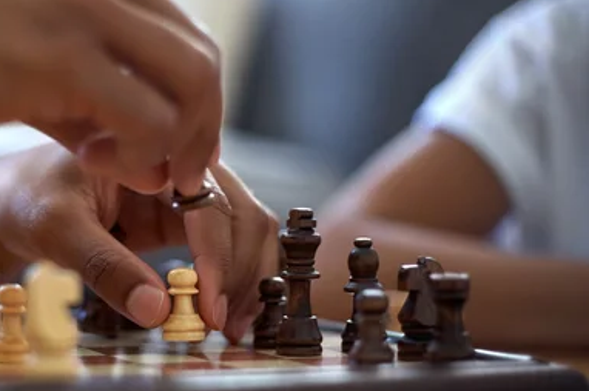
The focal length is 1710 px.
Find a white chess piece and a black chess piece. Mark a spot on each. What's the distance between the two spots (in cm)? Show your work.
White chess piece: pixel (53, 320), depth ≈ 66.6 cm
Black chess piece: pixel (298, 287), depth ≈ 83.2 cm
Difference across the image ≈ 11.3 cm
Depth difference = 83.2 - 66.6 = 16.6 cm
Total distance = √(difference across the image² + depth difference²) = √(11.3² + 16.6²) = 20.1 cm
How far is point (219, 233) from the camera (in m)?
0.883
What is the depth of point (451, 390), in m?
0.670
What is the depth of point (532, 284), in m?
1.204
